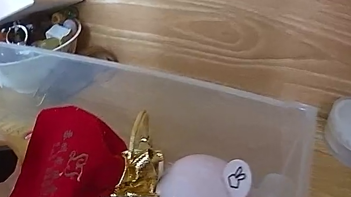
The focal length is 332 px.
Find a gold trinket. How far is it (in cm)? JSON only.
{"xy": [139, 164], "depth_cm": 16.1}
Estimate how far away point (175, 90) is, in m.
0.20
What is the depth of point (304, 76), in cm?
27.0
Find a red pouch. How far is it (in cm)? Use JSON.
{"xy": [59, 185], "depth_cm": 15.5}
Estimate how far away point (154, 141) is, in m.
0.23
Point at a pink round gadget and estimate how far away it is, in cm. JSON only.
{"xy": [199, 195], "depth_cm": 15.7}
